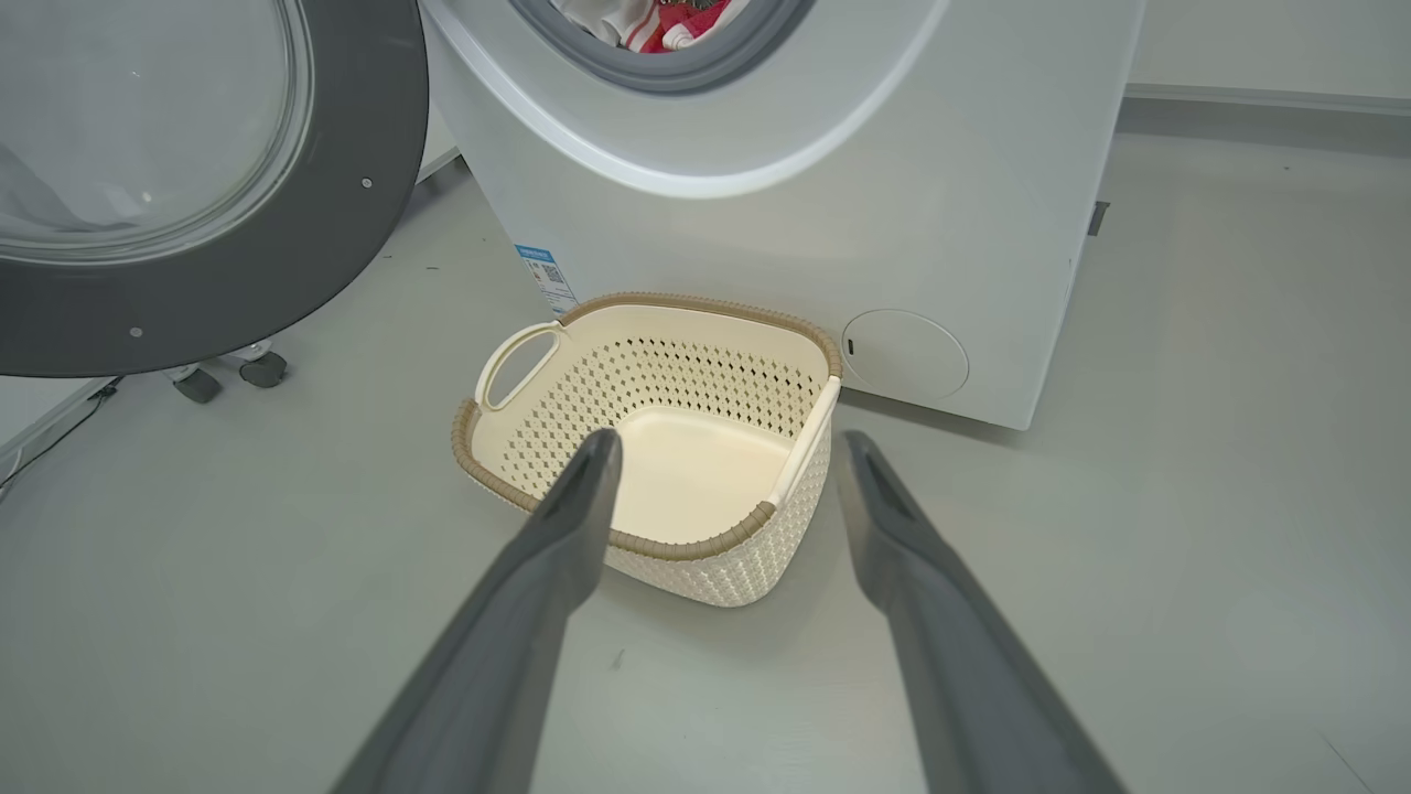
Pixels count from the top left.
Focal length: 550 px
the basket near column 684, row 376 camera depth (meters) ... 0.532
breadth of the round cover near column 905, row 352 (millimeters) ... 100
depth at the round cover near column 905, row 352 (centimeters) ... 43.4
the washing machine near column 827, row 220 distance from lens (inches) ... 15.0
